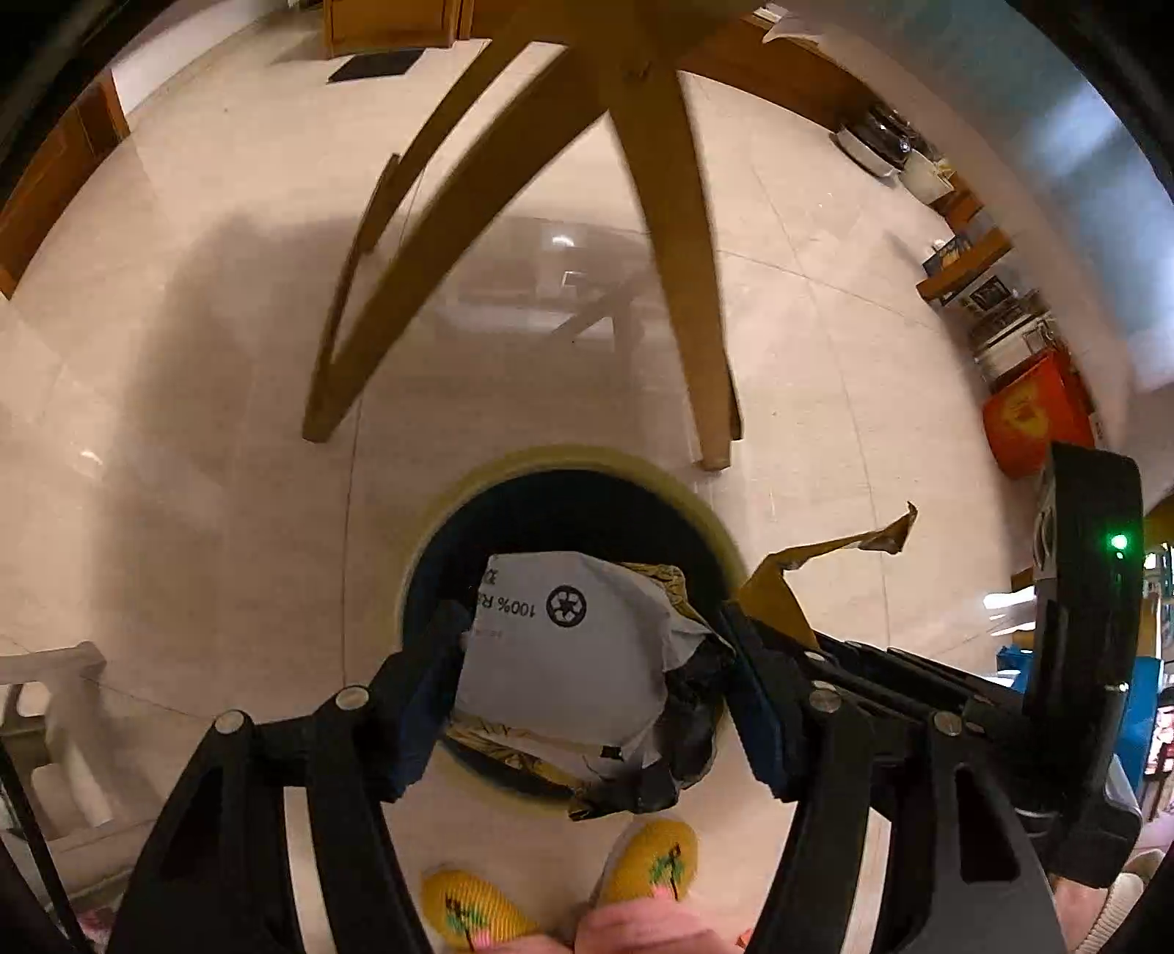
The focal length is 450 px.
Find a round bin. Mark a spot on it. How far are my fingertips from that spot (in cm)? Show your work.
Where the fingertips would meet: at (584, 615), depth ≈ 13.1 cm
Round bin: at (605, 505), depth ≈ 33.3 cm
Ahead = object depth − fingertip depth = 33.3 − 13.1 = 20.2 cm
Right of the fingertips ≈ 1.5 cm
Down from the fingertips ≈ -2.9 cm
Straight-line distance = √(ahead² + right² + down²) = √(20.2² + 1.5² + (-2.9)²) = 20.5 cm
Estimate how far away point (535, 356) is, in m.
0.57
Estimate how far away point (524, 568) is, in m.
0.10
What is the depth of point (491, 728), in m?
0.09
